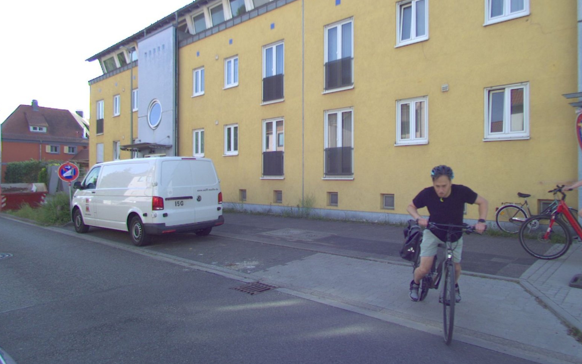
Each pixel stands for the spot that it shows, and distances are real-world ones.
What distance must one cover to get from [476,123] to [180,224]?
745 centimetres

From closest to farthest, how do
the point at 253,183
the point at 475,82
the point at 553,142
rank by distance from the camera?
the point at 553,142
the point at 475,82
the point at 253,183

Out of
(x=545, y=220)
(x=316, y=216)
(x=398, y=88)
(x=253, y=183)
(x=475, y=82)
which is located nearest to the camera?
(x=545, y=220)

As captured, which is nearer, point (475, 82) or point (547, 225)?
point (547, 225)

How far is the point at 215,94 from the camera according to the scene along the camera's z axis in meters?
16.4

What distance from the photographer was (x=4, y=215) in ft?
54.0

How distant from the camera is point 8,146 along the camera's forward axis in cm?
4356

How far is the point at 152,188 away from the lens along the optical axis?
25.9 ft

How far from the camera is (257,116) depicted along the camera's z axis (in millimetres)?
14648

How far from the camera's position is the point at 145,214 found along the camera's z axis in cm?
800

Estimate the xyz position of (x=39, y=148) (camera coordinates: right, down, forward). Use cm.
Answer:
(-3010, -389, 4575)

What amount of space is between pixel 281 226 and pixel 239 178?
17.5ft

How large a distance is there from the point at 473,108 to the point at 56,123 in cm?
5326

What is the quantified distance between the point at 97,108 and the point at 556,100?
2570 cm

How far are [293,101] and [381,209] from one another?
494 cm

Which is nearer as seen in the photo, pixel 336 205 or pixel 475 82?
pixel 475 82

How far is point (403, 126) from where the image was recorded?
10939 millimetres

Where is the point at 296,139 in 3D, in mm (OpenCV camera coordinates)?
(194, -1457, 13281)

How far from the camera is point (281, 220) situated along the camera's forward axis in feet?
39.3

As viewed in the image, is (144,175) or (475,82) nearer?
(144,175)

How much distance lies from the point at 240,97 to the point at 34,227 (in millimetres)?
8353

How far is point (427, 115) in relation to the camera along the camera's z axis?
1012 cm

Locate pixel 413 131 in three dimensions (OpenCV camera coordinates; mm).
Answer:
(3432, -1370, 10430)
